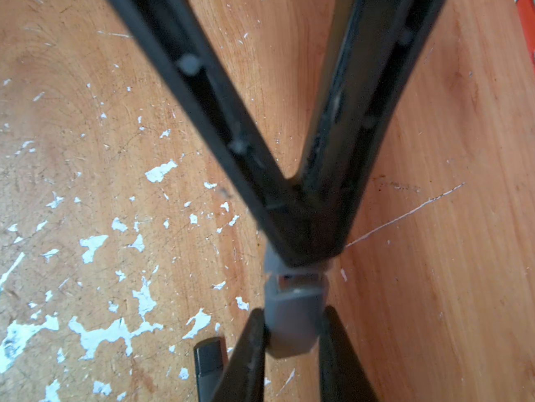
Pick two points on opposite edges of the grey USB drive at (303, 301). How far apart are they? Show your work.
Actual size ≈ 2.0 cm
Endpoints: (264, 300), (325, 302)
Apparent size = √((325 − 264)² + (302 − 300)²) = 61 px
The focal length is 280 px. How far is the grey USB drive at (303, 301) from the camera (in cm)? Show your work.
Depth = focal length × actual size ÷ apparent size = 280 × 2.0 ÷ 61 = 9.2 cm
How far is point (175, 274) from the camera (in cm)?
18.4
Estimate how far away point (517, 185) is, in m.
0.34
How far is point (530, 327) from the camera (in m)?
0.30
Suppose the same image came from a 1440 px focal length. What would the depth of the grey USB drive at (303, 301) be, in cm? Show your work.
Depth = focal length × actual size ÷ apparent size = 1440 × 2.0 ÷ 61 = 47.2 cm
